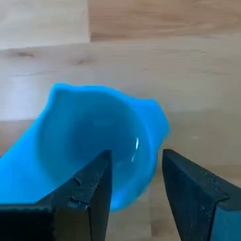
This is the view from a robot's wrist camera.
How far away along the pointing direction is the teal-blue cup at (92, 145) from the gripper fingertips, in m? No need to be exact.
0.02 m
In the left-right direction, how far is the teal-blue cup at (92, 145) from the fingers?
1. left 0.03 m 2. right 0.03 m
1
